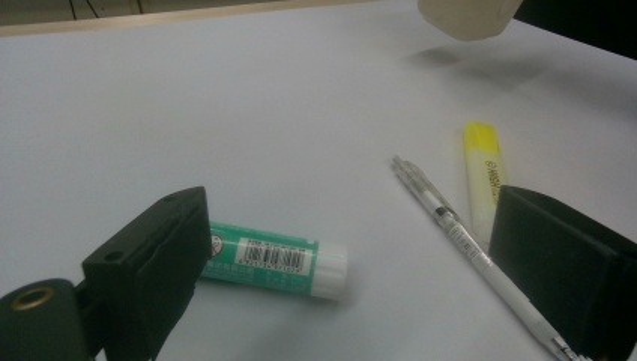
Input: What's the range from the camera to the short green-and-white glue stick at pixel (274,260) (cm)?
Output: approximately 14.1 cm
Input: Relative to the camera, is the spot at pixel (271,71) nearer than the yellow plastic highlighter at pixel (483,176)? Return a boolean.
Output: false
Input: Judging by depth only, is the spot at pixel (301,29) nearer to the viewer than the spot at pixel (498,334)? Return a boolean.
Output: false
